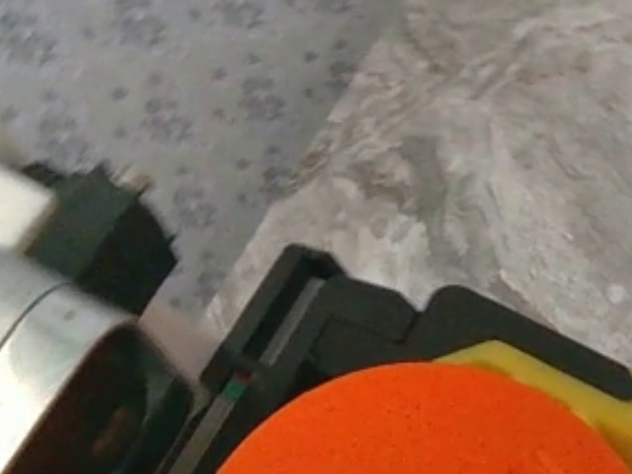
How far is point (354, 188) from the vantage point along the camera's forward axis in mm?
677

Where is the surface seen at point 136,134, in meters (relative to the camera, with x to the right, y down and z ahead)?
(-0.150, -0.087, 0.754)

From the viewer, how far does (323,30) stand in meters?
0.79

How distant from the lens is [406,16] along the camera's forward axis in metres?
0.72

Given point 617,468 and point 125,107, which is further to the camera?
point 125,107

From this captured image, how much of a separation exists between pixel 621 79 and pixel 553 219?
0.10 metres

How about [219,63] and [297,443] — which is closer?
[297,443]

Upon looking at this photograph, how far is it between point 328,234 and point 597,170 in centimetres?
24.0

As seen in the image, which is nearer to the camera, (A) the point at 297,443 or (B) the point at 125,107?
(A) the point at 297,443

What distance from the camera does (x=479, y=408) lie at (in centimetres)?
8.1

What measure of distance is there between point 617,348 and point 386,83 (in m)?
0.34

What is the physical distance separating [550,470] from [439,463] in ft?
0.03

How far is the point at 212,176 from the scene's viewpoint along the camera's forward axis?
798mm

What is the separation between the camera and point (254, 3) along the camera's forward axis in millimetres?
756

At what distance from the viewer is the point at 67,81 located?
71.5 cm

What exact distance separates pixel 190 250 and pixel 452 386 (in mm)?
742

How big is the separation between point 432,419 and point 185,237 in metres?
0.74

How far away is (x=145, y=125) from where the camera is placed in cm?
75.6

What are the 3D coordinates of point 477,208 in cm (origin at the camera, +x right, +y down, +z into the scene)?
(10.6, -1.9, 56.3)

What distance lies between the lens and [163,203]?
78.7 cm

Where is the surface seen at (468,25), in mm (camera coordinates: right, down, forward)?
(116, -161, 652)
